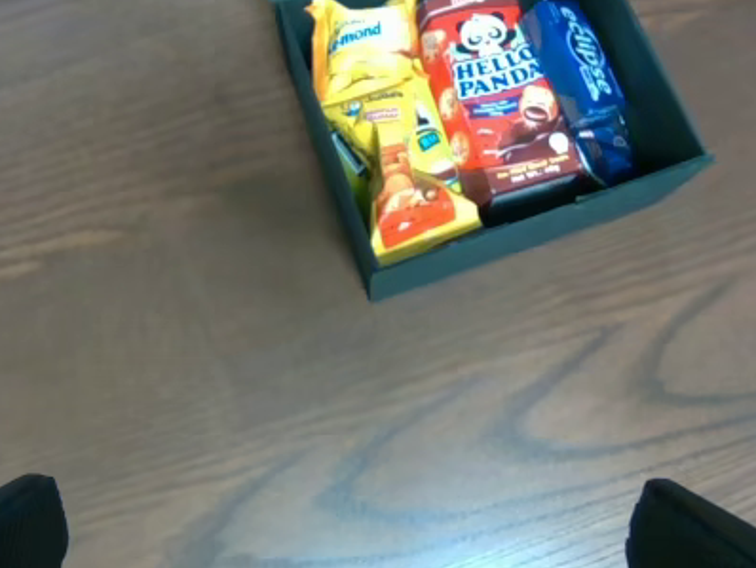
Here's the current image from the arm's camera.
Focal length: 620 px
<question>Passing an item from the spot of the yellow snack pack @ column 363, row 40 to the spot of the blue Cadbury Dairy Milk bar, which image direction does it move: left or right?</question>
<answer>right</answer>
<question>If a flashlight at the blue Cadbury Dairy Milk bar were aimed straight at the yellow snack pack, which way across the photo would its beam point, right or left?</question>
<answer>left</answer>
